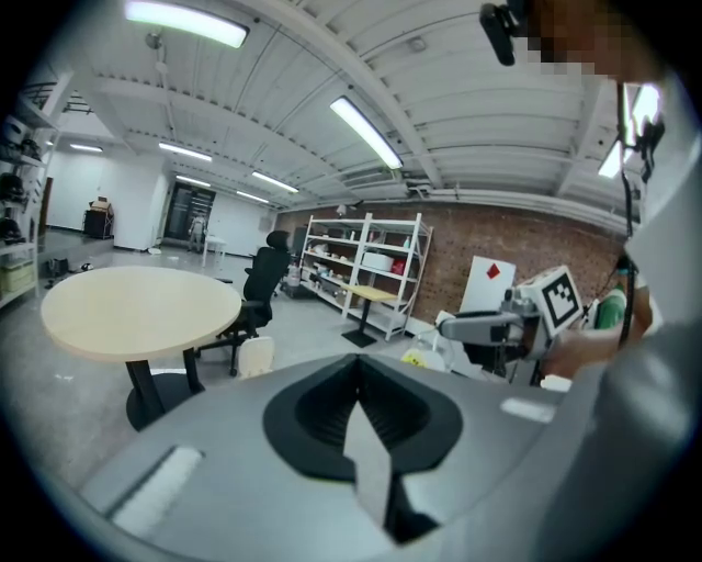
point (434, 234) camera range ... 2.6 meters
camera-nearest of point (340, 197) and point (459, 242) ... point (459, 242)
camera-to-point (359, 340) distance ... 2.1 meters
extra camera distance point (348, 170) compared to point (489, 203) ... 0.8 meters
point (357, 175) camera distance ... 3.0 meters
